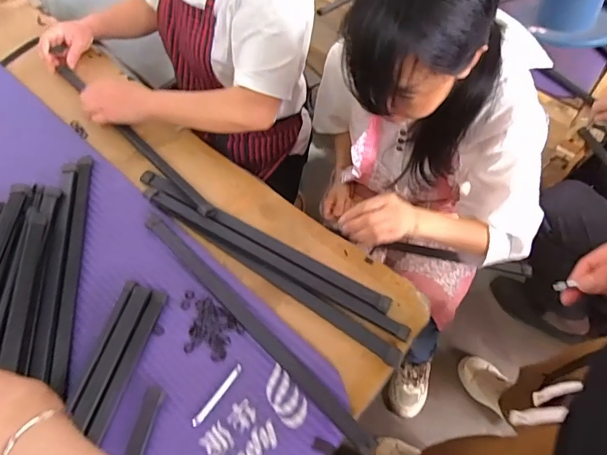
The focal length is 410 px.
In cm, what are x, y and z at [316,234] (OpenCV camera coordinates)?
(2.1, 1.1, 66.4)

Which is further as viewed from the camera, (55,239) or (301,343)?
(55,239)

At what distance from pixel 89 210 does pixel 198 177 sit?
7.23 inches

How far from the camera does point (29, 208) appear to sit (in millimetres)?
615

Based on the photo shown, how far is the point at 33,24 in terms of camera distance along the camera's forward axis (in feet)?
2.913

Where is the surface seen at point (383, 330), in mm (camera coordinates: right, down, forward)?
(110, 142, 569)

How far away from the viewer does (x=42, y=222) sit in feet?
1.979

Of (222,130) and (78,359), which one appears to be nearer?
(78,359)

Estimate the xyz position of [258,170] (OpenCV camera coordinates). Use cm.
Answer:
(-11.0, -13.8, 100.1)

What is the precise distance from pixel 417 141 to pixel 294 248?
0.958 ft

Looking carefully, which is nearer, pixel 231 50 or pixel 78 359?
pixel 78 359

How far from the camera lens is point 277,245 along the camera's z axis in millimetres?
632

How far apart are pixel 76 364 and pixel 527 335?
117.0cm

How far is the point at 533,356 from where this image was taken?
3.820 ft

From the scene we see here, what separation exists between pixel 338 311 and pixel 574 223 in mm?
673

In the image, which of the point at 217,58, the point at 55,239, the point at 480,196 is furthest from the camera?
the point at 217,58

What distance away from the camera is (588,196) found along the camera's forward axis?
921 millimetres

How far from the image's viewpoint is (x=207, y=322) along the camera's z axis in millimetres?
580

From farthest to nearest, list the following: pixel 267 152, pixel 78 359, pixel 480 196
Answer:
pixel 267 152 > pixel 480 196 > pixel 78 359

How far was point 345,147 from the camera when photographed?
0.932 metres

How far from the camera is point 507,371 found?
1147 mm

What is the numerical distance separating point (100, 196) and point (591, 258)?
68.1 centimetres

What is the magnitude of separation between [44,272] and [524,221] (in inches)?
28.23
